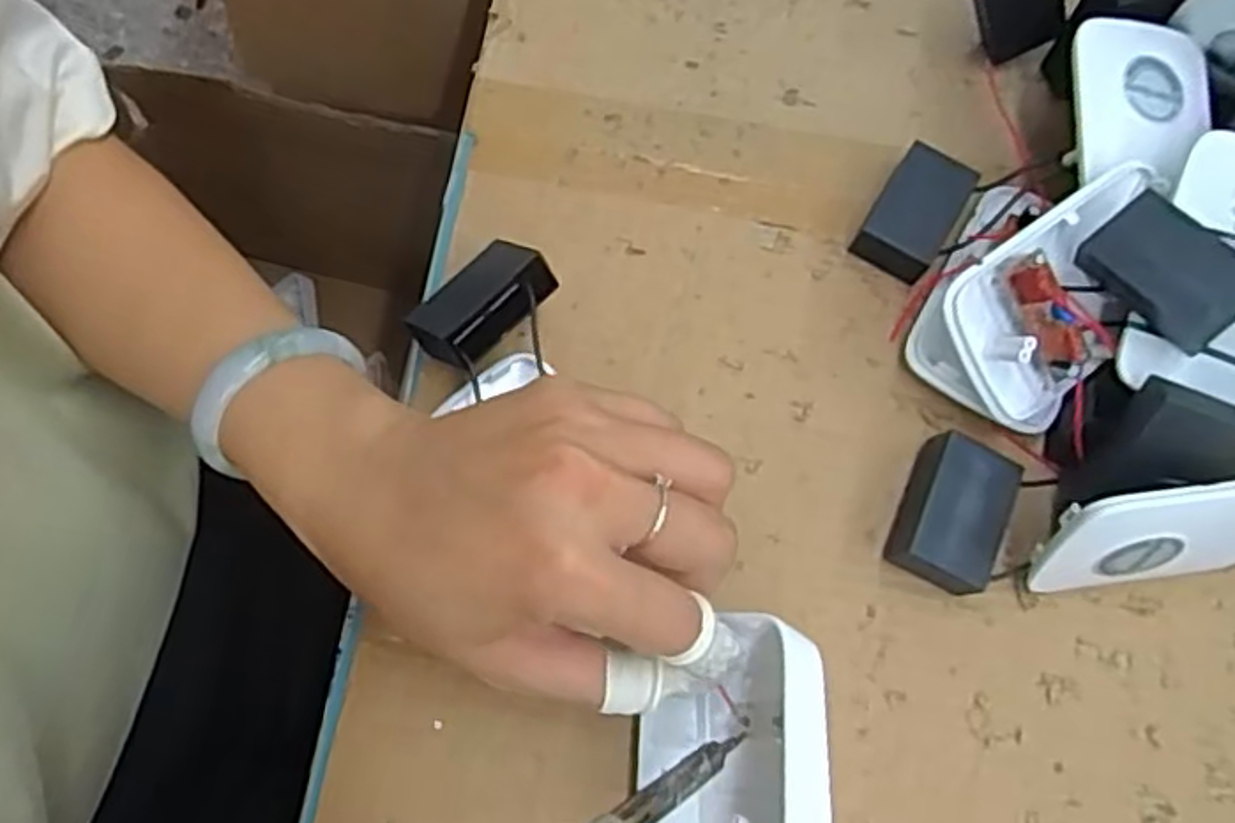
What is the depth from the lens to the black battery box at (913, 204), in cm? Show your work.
Edge pixels: (949, 156), (883, 272)
Real size parallel to the image plane ≈ 5.1 cm
Apparent size = sqrt((949 - 883)^2 + (272 - 156)^2) = 133 px
Focal length ≈ 980 px
Depth = focal length * real size / apparent size = 980 * 5.1 / 133 = 37.6 cm
